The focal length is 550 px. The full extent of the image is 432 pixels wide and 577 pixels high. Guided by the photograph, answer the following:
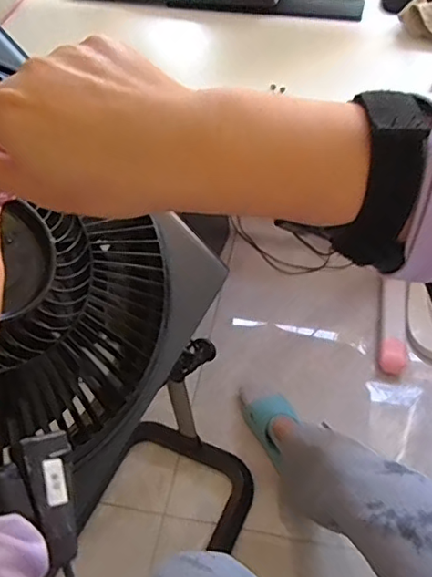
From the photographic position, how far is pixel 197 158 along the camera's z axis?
21.6 cm

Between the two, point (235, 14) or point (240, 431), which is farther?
point (240, 431)

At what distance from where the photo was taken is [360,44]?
85.1 cm

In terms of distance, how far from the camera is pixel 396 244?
0.779ft

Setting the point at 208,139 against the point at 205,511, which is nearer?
the point at 208,139

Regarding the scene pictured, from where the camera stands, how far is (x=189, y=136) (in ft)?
0.71

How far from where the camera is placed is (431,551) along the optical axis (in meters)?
0.57

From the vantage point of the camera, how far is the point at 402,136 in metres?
0.21

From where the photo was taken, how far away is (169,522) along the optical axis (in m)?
1.06

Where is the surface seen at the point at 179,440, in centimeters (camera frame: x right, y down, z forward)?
(-7.5, 31.1, 112.9)

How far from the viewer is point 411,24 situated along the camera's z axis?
0.80 m

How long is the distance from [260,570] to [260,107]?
1.01 meters

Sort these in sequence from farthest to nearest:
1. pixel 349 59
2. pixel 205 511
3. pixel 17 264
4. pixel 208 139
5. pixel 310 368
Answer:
pixel 310 368 → pixel 205 511 → pixel 349 59 → pixel 17 264 → pixel 208 139

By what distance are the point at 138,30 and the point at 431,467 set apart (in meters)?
0.99

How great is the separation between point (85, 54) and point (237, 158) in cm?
8.1

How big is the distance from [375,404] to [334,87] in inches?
26.52

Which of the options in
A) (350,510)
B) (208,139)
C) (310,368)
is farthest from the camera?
(310,368)

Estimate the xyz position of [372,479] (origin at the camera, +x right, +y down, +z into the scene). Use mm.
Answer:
(191, 234, 669)

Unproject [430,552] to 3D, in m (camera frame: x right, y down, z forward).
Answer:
(0.224, 0.276, 0.569)

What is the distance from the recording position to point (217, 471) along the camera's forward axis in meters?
1.11

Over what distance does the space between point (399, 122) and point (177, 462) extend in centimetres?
100.3

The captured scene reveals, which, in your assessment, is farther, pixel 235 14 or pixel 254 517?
pixel 254 517

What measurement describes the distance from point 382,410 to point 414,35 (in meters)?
0.74
